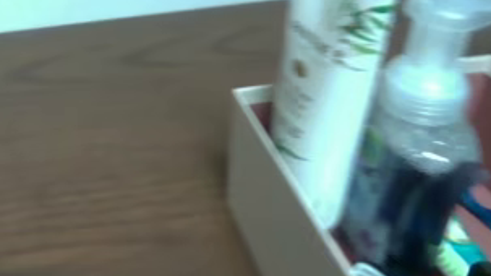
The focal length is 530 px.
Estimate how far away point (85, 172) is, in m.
0.387
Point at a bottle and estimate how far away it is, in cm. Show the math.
Position in the image: (418, 164)
Endpoints: (376, 111), (477, 145)
Apparent span = √((477 - 376)² + (145 - 111)²) = 107 px
Actual span ≈ 5.2 cm
Distance from the camera = focal length × actual span / apparent span = 530 × 5.2 / 107 = 25.8 cm
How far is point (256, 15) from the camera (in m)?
0.637
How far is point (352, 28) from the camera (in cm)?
23.0
